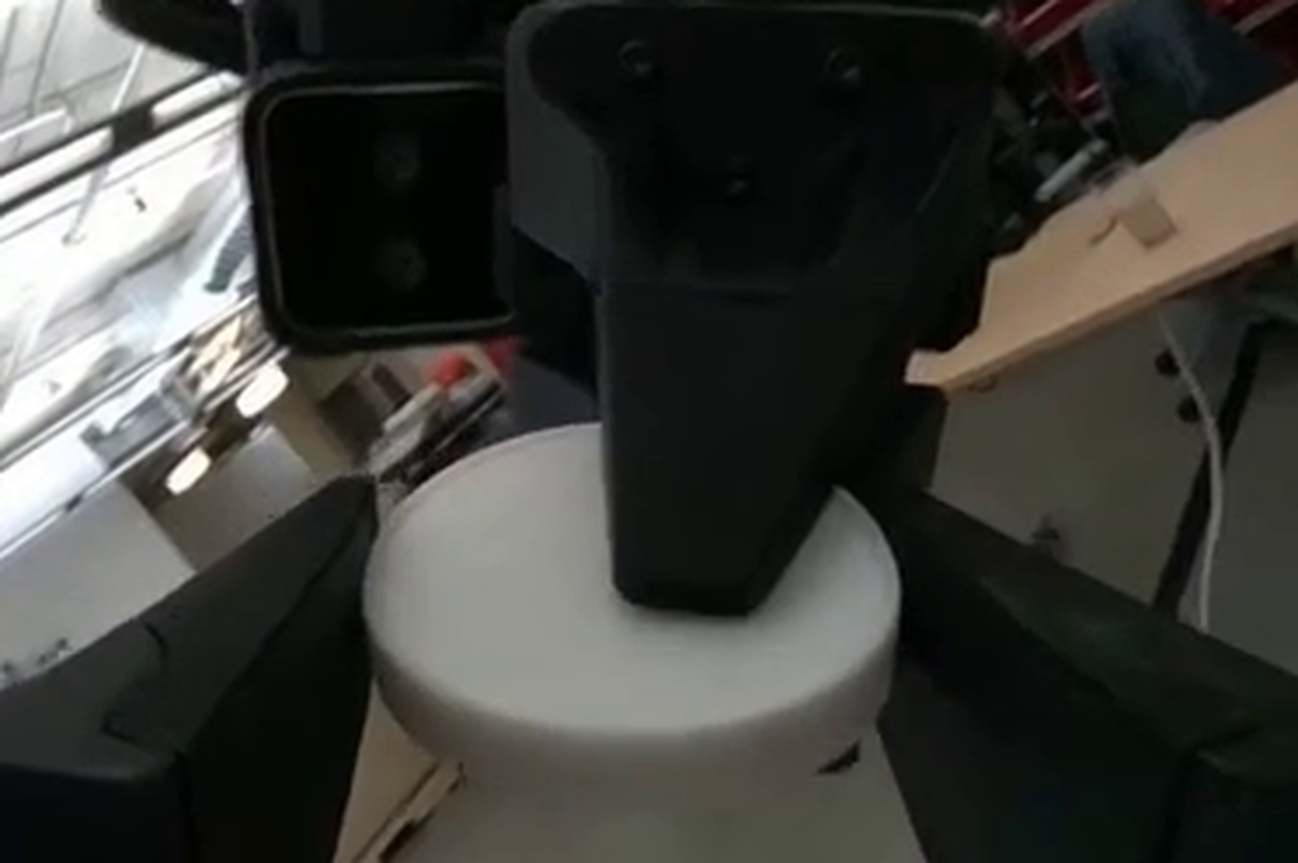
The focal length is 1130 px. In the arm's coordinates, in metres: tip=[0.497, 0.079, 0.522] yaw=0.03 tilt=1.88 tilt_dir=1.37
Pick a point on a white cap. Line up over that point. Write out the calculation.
White cap: pixel (631, 628)
Where the gripper would land: (629, 537)
Error right in the image ≈ -0.004 m
Error up in the image ≈ -0.019 m
Image right, in the arm's axes = (cos(yaw), sin(yaw)) = (cos(0.03), sin(0.03)) = (1.000, 0.030)
Image up, in the arm's axes = (-sin(yaw), cos(yaw)) = (-0.030, 1.000)
Move = error right × image right + error up × image up = -0.004 × (1.000, 0.030) + (-0.019) × (-0.030, 1.000) = (-0.003, -0.019) m
Target = tip + move = (0.497, 0.079) + (-0.003, -0.019) = (0.494, 0.060) m
Length of the move = √((-0.003)² + (-0.019)²) = 0.019 m
Lined up before moving (within 0.02 m)? 0.019 < 0.02, so yes
